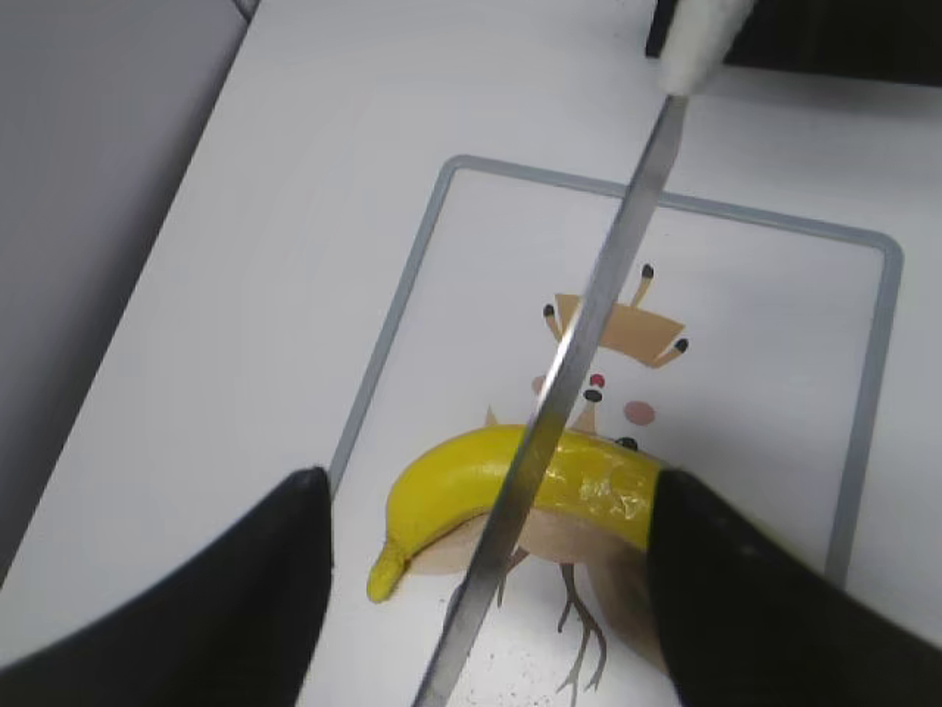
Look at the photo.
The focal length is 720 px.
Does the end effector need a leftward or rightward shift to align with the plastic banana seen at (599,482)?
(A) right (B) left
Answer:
A
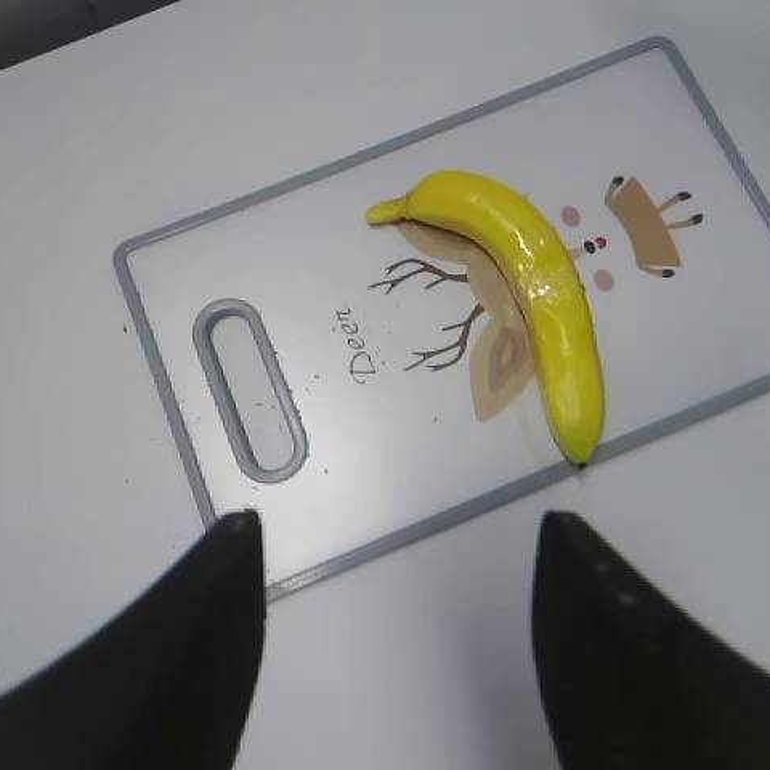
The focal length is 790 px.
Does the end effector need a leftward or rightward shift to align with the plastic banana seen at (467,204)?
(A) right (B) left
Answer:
A
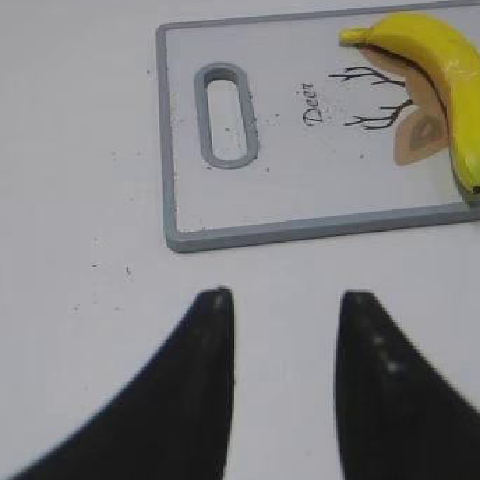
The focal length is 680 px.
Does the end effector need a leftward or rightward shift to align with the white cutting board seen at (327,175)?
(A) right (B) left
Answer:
A
